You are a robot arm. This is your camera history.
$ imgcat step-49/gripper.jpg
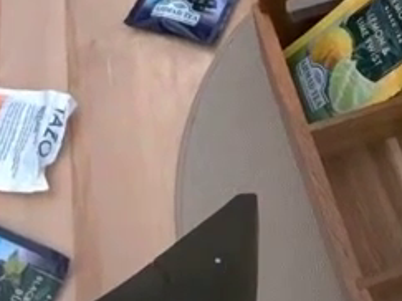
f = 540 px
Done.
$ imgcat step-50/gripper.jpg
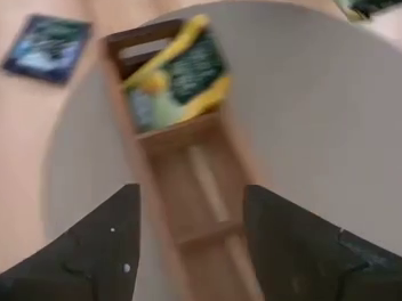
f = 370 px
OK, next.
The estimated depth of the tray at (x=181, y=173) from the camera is 297 millimetres.
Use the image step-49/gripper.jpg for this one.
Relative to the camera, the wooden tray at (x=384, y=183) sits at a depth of 280 millimetres.
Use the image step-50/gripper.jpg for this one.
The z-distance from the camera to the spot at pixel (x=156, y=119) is 280 millimetres.
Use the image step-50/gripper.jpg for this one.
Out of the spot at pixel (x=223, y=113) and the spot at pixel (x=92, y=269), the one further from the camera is the spot at pixel (x=223, y=113).
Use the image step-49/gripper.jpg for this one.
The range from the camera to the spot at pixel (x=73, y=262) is 310 millimetres.
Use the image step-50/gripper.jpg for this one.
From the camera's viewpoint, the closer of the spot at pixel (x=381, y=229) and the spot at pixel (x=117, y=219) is the spot at pixel (x=117, y=219).
